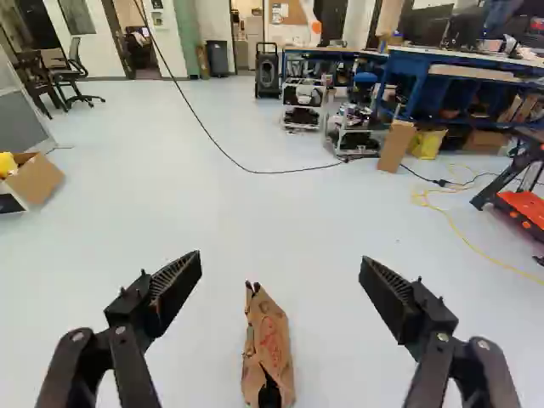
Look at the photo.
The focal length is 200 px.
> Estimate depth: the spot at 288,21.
Around 4517 millimeters
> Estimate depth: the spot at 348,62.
Around 3667 millimeters
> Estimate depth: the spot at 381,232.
Around 1374 millimeters
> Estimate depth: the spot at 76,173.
Around 1822 millimeters
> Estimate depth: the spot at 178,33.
Around 4354 millimeters
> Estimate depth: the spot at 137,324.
Around 108 millimeters
